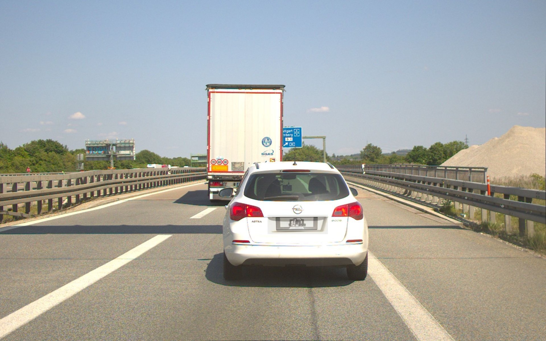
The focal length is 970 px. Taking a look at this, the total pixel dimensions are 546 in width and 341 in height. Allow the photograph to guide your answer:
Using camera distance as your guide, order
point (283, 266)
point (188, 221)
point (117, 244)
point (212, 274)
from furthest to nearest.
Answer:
1. point (188, 221)
2. point (117, 244)
3. point (212, 274)
4. point (283, 266)

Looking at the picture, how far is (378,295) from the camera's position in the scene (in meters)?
10.7

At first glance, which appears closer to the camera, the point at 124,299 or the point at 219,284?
the point at 124,299

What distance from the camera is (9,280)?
481 inches

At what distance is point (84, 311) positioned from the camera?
980 cm

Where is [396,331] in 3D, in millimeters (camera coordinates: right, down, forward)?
(1095, 1431, 8522)

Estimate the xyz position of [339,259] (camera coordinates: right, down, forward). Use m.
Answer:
(0.74, 1.00, 10.56)

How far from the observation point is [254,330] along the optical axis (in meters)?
8.68

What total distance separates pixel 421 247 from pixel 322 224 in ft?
20.1

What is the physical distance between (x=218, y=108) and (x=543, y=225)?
1432 cm

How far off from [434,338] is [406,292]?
288cm

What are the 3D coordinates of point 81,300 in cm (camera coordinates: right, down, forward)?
(-203, 142, 1041)

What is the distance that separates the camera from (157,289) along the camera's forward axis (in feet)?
37.3

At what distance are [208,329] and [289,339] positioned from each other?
33.1 inches

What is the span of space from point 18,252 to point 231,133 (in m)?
16.9

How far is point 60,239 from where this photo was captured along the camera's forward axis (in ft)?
59.7

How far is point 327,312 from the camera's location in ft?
31.6

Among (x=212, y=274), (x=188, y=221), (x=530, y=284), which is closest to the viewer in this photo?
(x=530, y=284)

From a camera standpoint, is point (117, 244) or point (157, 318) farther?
point (117, 244)

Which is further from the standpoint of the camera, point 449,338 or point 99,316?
point 99,316

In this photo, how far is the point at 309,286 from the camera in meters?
11.4

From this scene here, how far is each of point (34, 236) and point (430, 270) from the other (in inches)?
351

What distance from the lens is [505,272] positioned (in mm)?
12907
